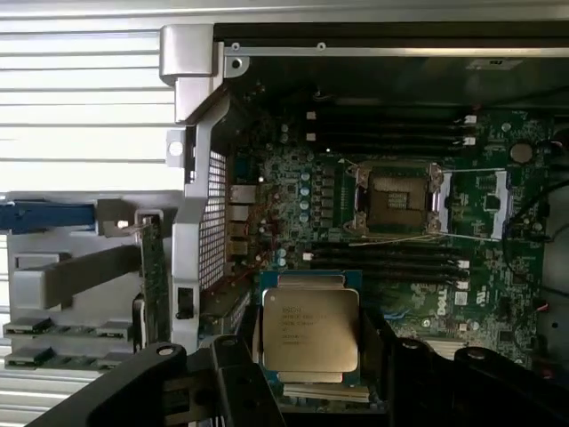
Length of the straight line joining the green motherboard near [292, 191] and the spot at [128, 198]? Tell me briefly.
Roughly 185 mm.

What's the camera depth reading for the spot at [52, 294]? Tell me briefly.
261 mm, roughly.

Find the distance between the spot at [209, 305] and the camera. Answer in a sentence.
The spot at [209, 305] sits about 275 mm away.

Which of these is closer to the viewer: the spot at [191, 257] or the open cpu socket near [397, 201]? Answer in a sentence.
The spot at [191, 257] is nearer.

